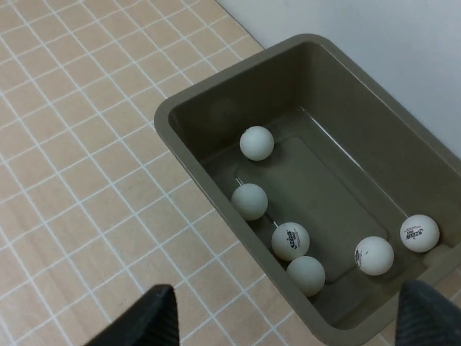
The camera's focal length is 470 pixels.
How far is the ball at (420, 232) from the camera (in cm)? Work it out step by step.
Actual size ≈ 4.0 cm
Edge pixels: (402, 242), (436, 224)
Size in the image = √((436 − 402)² + (242 − 224)²) = 38 px
Distance = focal length × actual size ÷ size in the image = 470 × 4.0 ÷ 38 = 49.5 cm
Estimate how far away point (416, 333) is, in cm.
10.5
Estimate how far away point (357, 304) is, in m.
0.483
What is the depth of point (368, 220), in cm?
53.3
